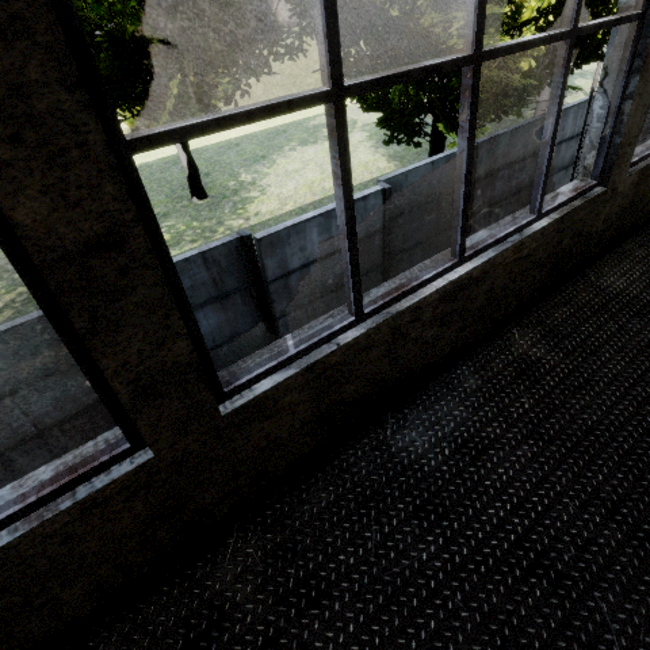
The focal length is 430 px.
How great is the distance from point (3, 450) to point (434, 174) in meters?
9.01

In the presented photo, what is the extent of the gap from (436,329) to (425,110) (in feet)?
36.3

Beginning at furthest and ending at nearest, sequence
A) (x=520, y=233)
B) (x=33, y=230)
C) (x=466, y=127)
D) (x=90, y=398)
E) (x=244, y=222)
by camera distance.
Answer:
(x=244, y=222) > (x=90, y=398) > (x=520, y=233) > (x=466, y=127) > (x=33, y=230)

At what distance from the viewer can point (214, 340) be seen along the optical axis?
8.00 meters

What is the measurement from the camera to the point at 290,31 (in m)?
13.9

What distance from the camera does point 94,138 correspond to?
4.48 feet

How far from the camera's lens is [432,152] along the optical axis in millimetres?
12807

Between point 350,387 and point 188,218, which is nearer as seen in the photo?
point 350,387

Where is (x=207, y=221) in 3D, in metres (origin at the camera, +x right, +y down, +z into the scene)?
(-4.36, -3.96, 16.49)

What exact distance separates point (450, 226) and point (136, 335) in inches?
383

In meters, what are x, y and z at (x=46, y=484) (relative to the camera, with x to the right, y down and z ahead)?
(-1.20, 0.68, 2.03)

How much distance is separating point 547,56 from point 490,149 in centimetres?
265

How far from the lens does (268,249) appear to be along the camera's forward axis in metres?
7.42

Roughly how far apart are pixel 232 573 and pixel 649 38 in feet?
15.0

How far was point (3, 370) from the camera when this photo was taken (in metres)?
6.24

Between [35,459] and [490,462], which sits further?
[35,459]

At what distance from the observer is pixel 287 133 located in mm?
24226

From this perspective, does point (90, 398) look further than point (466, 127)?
Yes

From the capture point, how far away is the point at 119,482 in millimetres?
2108

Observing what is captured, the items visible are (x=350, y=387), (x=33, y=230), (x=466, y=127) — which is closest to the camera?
(x=33, y=230)

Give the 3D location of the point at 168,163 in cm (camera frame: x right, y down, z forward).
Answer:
(-791, -833, 2226)

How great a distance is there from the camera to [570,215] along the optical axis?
3.49 m

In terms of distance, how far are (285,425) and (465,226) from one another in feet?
5.65
